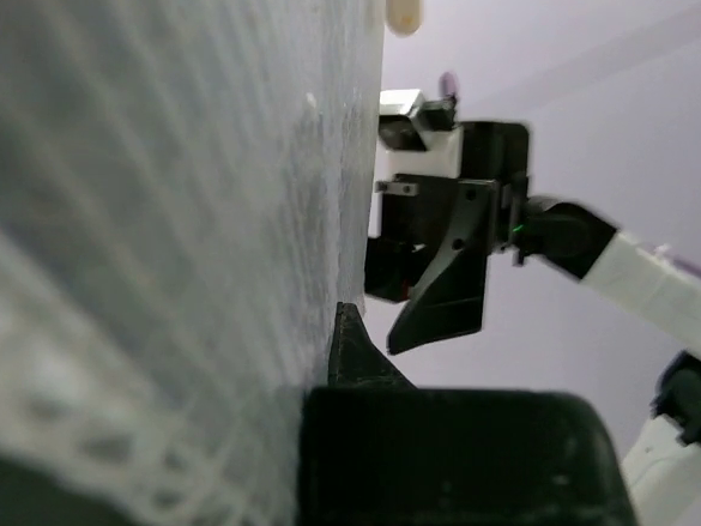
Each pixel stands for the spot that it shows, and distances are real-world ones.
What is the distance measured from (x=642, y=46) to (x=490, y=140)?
1.493 feet

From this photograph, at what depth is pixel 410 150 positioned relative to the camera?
1.168 ft

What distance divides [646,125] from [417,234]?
49.6 centimetres

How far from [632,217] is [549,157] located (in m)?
0.145

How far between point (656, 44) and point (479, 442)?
0.790 metres

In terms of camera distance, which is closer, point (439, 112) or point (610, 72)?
point (439, 112)

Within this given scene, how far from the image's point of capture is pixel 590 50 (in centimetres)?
66.1

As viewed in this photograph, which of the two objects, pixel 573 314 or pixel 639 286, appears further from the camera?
pixel 573 314

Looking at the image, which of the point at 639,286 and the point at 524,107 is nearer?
the point at 639,286

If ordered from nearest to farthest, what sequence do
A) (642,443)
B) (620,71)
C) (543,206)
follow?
(543,206) → (642,443) → (620,71)

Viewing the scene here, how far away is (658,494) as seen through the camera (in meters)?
0.454

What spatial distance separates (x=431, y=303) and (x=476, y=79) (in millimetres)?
546

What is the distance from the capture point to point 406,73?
0.758 m

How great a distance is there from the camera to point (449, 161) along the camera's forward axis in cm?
34.0

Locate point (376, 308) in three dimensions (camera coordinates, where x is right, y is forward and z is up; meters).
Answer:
(0.040, 0.723, -0.070)

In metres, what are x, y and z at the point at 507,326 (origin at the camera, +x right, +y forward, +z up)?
(0.263, 0.788, -0.106)

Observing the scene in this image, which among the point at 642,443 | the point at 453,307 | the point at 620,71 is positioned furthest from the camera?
the point at 620,71

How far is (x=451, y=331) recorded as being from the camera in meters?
0.304

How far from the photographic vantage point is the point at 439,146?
341 mm

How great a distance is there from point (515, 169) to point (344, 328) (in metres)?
0.313

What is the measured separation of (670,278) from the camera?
15.88 inches

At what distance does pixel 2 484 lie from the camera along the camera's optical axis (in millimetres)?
31

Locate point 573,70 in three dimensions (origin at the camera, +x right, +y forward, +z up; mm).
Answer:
(322, 672, 278)
